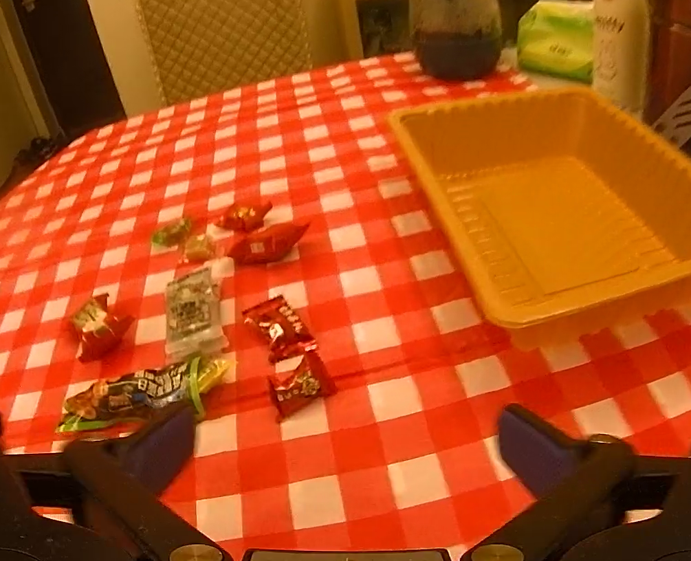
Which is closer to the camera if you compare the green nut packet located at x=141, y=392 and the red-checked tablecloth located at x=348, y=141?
the green nut packet
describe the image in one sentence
A gripper's view of a table with a red and white checked cloth, with small wrapped snacks scattered on the left and an empty yellow-orange plastic tray on the right.
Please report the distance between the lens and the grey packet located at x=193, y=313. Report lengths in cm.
35.0 centimetres
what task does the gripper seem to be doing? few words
probably putting wrapped snacks into the tray
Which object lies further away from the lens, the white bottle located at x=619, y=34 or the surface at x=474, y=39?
the surface at x=474, y=39
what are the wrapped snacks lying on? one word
tablecloth
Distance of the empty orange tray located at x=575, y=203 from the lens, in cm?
41.3 centimetres
